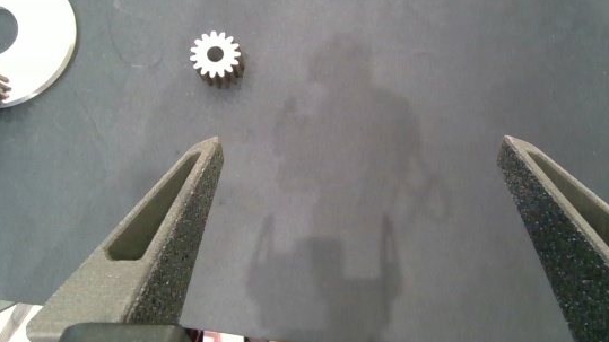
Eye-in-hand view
- distance the disc located at (44, 29) to the spot at (116, 76): 8 centimeters
- camera range to the disc located at (44, 29): 34 centimeters
- measured depth of the spot at (292, 340): 31 centimeters
- camera range to the spot at (113, 95): 34 centimeters
- the spot at (234, 174) depth value: 33 centimeters
- 3D distance between the spot at (273, 254) and the spot at (219, 323): 7 centimeters
